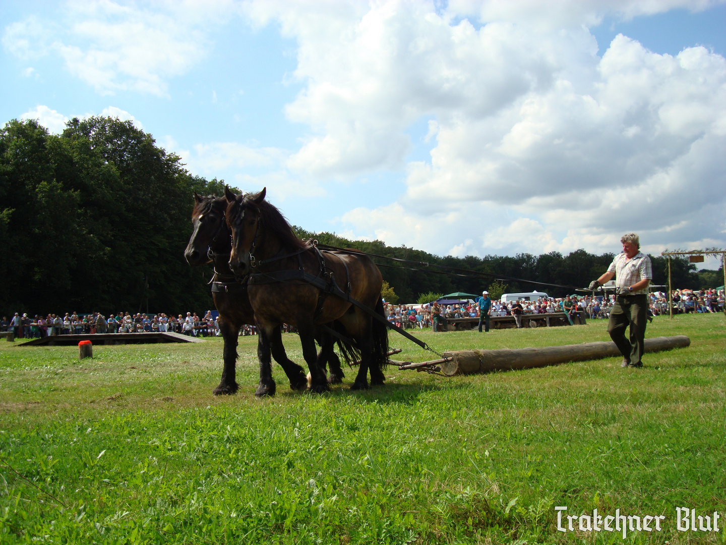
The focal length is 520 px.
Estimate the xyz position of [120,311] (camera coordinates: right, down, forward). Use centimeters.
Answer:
(-2119, 337, 4534)

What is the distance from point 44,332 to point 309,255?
3306 centimetres

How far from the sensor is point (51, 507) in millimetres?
2709

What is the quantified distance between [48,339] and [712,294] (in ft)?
143

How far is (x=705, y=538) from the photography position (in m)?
2.25

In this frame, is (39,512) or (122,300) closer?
(39,512)

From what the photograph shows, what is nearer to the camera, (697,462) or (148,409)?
(697,462)

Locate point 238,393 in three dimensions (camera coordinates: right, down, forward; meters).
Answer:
(-1.67, 1.62, 6.95)

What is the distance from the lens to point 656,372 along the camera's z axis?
7129 millimetres

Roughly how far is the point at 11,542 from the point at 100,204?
47.2 meters

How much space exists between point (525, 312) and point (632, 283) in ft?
96.6

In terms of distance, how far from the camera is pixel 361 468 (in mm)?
3162

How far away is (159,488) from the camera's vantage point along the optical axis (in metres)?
2.92

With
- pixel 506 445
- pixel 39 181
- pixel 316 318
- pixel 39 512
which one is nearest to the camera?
pixel 39 512

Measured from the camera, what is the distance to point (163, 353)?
15812 mm

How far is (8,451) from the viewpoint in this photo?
3.71m

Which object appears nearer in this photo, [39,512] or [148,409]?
[39,512]

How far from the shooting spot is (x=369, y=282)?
793 cm

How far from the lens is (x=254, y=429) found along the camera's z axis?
4188 mm

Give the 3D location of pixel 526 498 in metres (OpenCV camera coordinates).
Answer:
(0.82, 1.13, 2.60)

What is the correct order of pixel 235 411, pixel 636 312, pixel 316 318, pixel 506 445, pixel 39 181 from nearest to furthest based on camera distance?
1. pixel 506 445
2. pixel 235 411
3. pixel 316 318
4. pixel 636 312
5. pixel 39 181

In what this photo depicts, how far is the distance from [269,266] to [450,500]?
4.37 metres

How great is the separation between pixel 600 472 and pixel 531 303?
39.3 m
